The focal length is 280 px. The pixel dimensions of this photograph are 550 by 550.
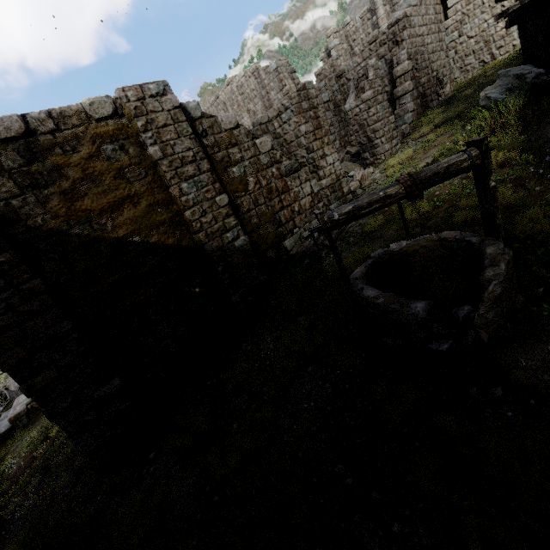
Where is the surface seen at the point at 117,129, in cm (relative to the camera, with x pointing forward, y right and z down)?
(649, -372, -344)

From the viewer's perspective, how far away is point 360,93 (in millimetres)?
12859

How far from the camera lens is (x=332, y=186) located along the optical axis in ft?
34.4

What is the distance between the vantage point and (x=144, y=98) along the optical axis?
6574 mm

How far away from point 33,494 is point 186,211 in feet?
28.0

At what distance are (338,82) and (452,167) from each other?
735 inches

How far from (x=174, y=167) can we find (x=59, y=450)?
360 inches

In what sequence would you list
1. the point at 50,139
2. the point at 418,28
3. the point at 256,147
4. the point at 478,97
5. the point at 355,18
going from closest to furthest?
the point at 50,139 < the point at 256,147 < the point at 478,97 < the point at 418,28 < the point at 355,18

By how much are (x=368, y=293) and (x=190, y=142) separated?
6.21 meters

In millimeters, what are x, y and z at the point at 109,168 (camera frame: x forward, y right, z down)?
(6410, -3856, -2474)

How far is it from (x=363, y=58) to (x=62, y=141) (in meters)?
17.5

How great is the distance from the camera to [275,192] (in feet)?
30.5

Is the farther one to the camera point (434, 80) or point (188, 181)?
point (434, 80)

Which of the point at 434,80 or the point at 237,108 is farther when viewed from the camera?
the point at 237,108

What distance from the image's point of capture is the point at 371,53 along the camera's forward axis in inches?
627

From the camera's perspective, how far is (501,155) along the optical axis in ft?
19.8

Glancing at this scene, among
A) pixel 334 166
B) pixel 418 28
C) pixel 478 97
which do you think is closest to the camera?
pixel 334 166

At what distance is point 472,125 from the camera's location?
30.2 ft

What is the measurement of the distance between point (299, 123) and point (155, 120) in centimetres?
502

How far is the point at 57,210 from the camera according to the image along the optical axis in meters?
5.87

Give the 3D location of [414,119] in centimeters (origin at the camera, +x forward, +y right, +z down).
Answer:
(1471, 747, -834)

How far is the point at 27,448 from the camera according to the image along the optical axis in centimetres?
986

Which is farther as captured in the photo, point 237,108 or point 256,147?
point 237,108
